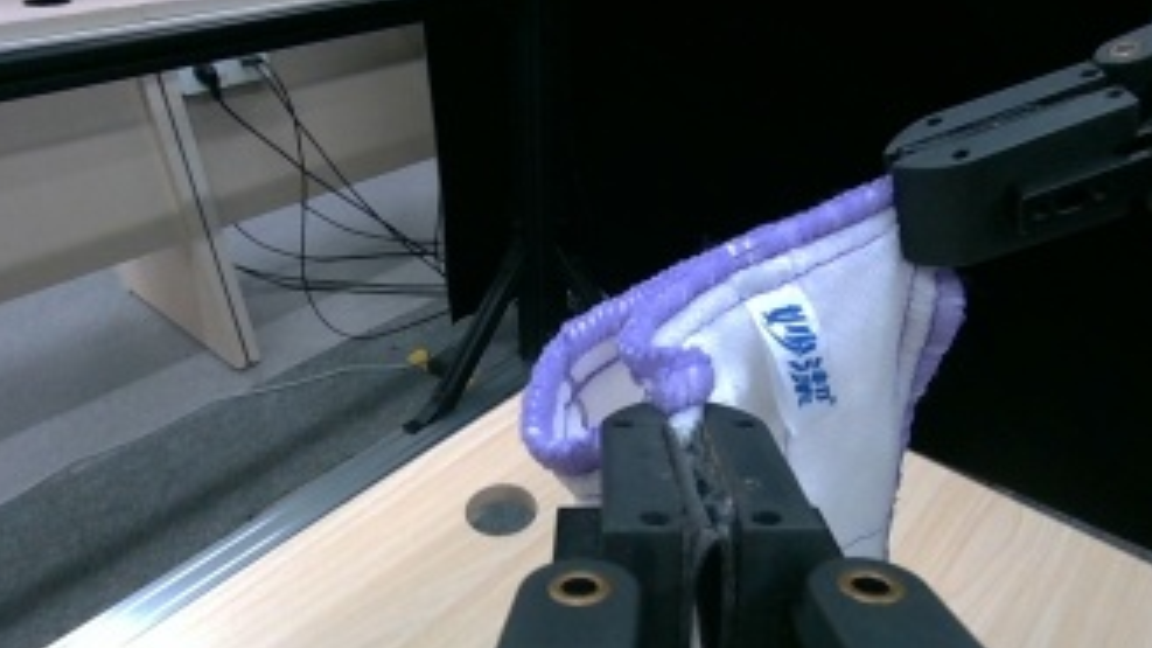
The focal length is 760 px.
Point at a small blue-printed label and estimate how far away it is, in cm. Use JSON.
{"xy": [782, 313], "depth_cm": 13.5}
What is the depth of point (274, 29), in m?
0.99
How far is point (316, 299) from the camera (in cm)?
185.5
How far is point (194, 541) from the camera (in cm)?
126.5
